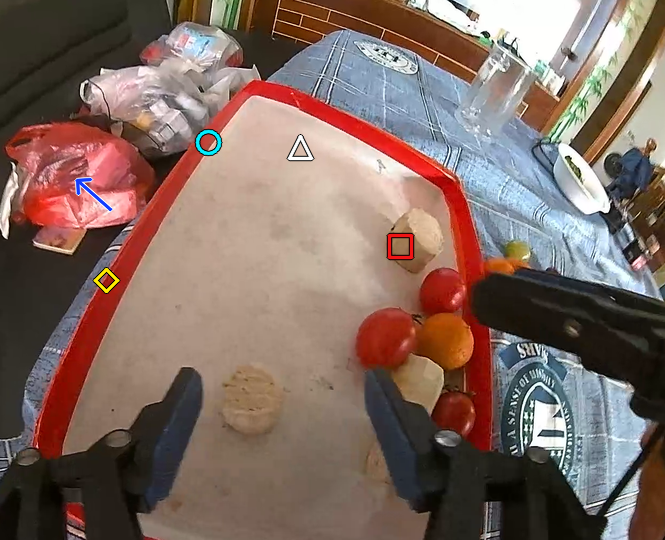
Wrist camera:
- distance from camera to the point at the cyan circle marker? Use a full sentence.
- By my estimate, the point at the cyan circle marker is 7.5 in from the camera.
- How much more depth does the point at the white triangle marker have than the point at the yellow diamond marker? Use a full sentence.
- The point at the white triangle marker sits deeper in the scene than the point at the yellow diamond marker, by 5.3 in.
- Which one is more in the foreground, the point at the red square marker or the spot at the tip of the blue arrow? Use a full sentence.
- When the point at the red square marker and the spot at the tip of the blue arrow are compared by distance to the camera, the closer is the point at the red square marker.
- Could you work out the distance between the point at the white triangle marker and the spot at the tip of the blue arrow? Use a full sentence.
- Going straight from the point at the white triangle marker to the spot at the tip of the blue arrow covers 17.3 in.
